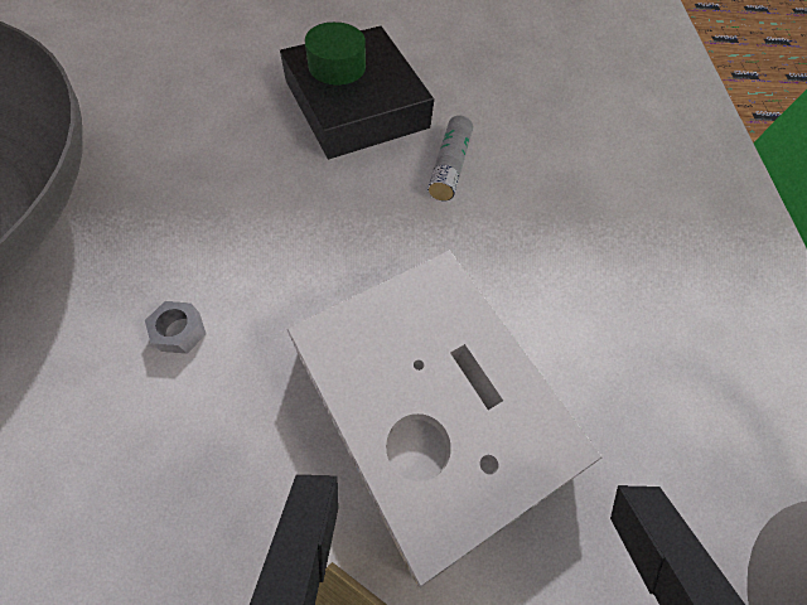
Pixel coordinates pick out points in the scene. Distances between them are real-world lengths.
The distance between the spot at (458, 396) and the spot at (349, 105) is 16.3 cm.
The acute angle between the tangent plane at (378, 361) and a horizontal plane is 0 deg.
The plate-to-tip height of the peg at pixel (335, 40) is 1.5 cm.
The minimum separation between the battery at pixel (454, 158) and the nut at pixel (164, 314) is 12.5 cm.
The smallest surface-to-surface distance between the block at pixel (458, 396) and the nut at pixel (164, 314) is 4.1 cm.
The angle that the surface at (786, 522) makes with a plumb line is 0 deg.
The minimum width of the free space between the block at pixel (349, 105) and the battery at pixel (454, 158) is 1.0 cm.
